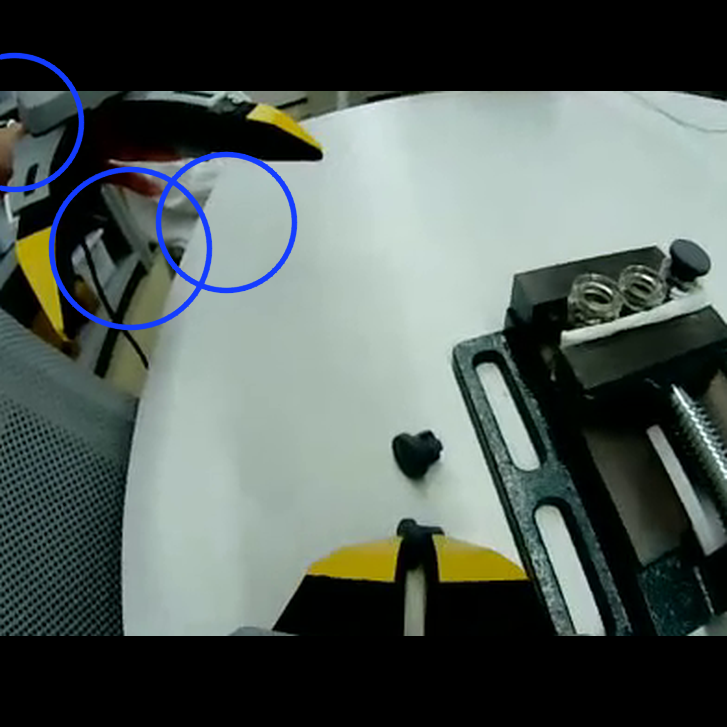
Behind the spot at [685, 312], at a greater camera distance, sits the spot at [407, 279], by 11cm.
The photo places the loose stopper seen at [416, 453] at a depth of 14cm.
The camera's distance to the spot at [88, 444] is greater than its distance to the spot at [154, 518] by 3cm.
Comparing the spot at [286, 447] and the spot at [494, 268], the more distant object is the spot at [494, 268].
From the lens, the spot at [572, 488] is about 12cm away.
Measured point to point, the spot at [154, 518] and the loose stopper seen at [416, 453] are 13cm apart.
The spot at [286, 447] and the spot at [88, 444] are 13cm apart.
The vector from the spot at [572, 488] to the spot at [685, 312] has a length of 8cm.
